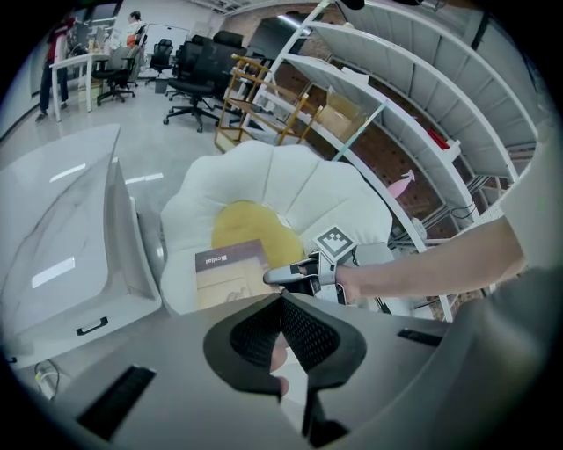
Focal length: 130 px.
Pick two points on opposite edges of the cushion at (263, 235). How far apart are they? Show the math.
True size ≈ 37.1 cm
Edge pixels: (215, 218), (303, 249)
Apparent size = √((303 − 215)² + (249 − 218)²) = 93 px
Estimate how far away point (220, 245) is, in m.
0.39
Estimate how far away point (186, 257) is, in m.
0.34
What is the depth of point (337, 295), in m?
0.21
